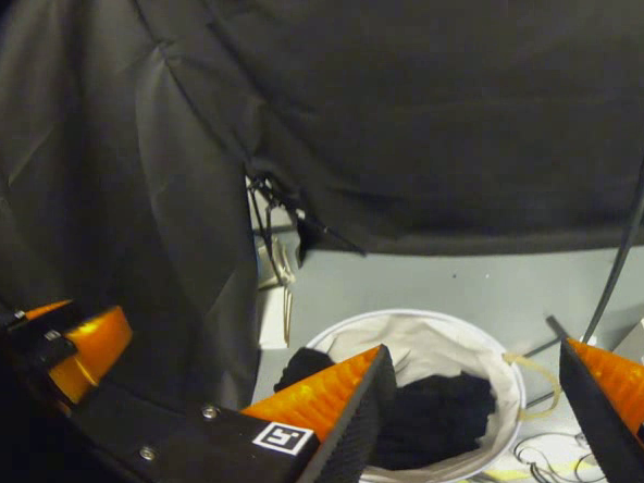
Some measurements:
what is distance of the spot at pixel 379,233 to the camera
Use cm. 130 centimetres
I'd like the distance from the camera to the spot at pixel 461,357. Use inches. 23 inches
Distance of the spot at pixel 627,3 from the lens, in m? 0.33 metres
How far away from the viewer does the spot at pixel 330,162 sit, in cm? 105 centimetres
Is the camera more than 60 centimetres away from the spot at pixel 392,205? yes
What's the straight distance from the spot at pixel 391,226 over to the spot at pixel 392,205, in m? 0.14 metres
